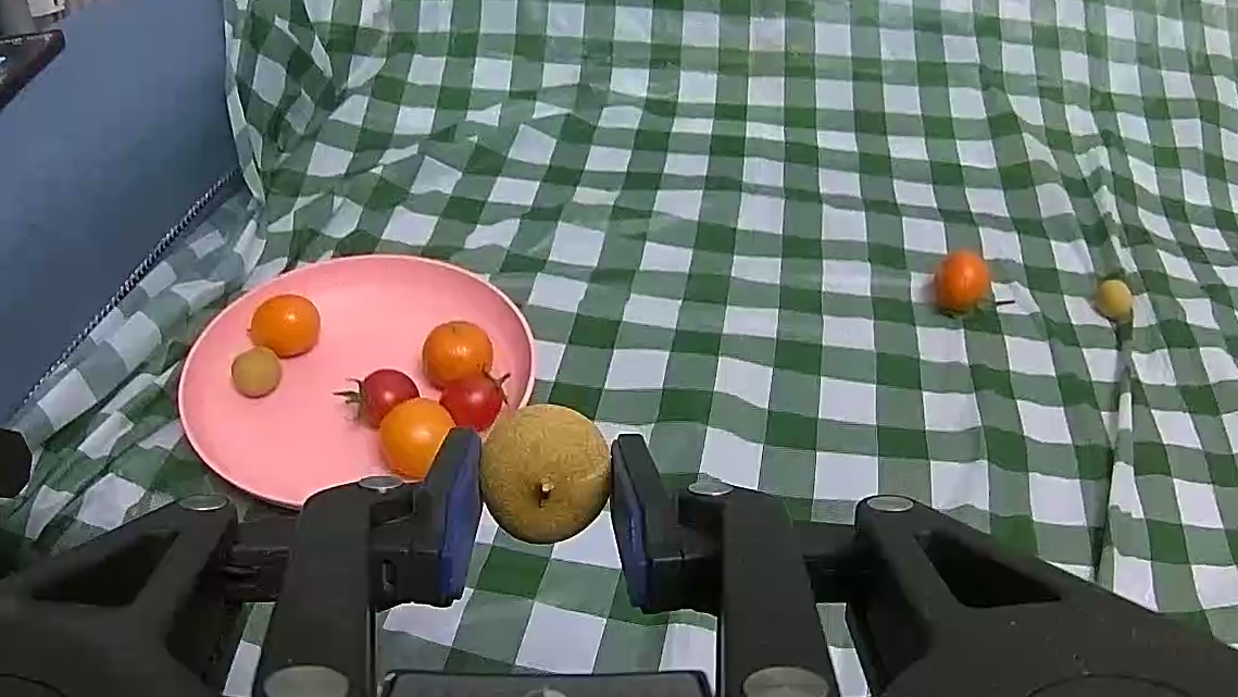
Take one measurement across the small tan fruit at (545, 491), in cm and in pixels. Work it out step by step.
Real size ≈ 2.4 cm
Endpoints: (545, 405), (545, 543)
Apparent size = 543 − 405 = 138 px
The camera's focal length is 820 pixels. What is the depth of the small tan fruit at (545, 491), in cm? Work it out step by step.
Distance from the camera = focal length × real size ÷ apparent size = 820 × 2.4 ÷ 138 = 14.3 cm
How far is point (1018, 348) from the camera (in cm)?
44.7
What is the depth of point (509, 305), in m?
0.468
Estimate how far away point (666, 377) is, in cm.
44.7
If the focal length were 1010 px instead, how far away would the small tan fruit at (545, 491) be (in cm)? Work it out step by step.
Distance from the camera = focal length × real size ÷ apparent size = 1010 × 2.4 ÷ 138 = 17.6 cm
